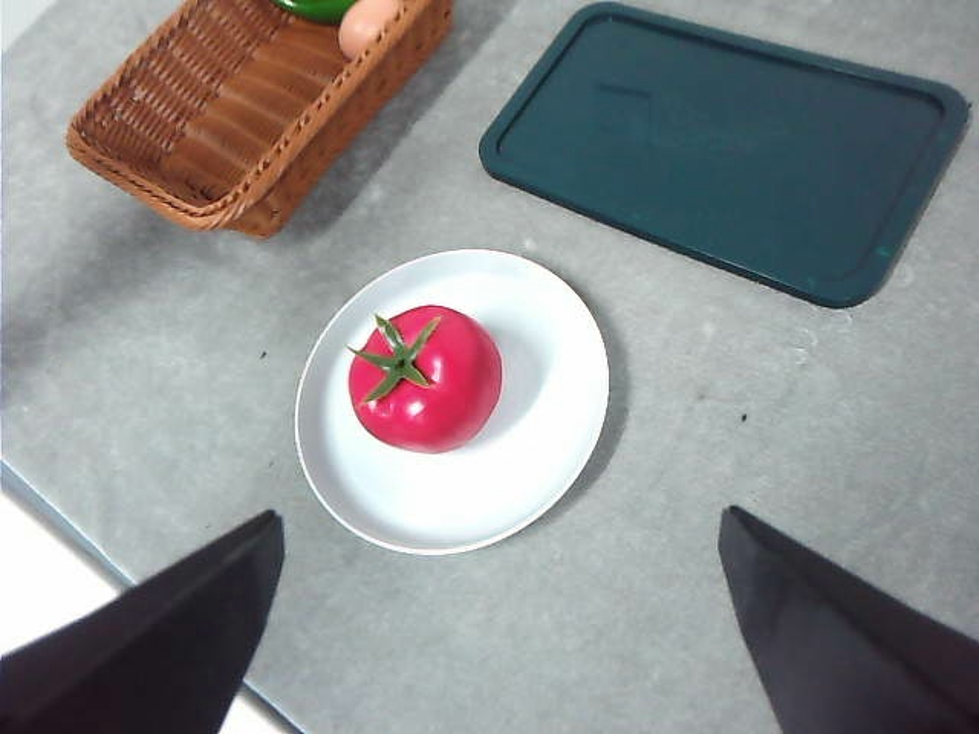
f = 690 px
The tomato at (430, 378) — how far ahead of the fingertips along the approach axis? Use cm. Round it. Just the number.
22

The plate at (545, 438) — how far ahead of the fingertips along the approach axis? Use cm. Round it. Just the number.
23

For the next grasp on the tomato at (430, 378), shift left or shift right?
left

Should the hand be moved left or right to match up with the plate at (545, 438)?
right

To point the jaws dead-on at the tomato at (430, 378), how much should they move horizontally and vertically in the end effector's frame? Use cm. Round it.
4 to the left, 6 down

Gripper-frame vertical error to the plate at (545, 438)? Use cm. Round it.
10 down

